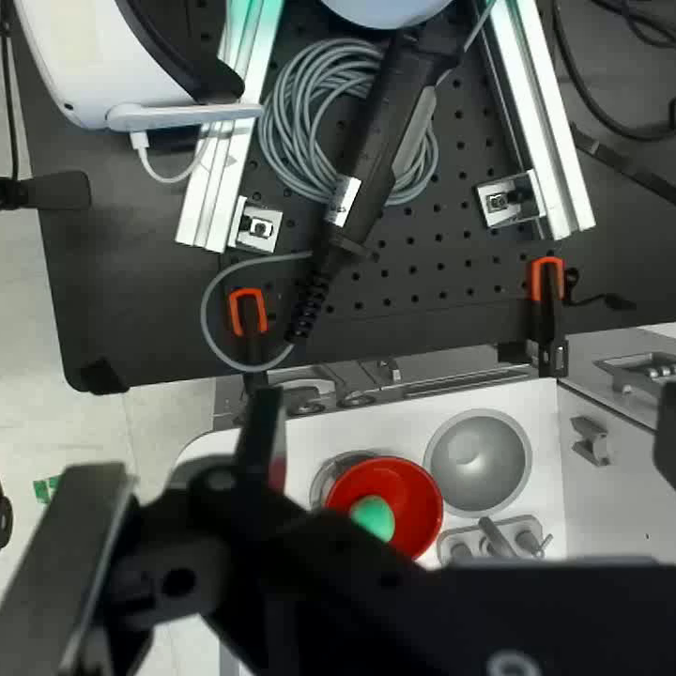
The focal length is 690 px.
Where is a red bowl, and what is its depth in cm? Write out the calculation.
Pixel: (386, 477)
Edges: (348, 471), (440, 527)
Size in pixels = √((440 - 348)² + (527 - 471)²) = 108 px
Real size ≈ 14.8 cm
Depth = focal length · real size / size in pixels = 690 · 14.8 / 108 = 94.6 cm
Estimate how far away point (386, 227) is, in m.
0.606
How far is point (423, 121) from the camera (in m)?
0.554
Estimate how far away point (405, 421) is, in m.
0.999
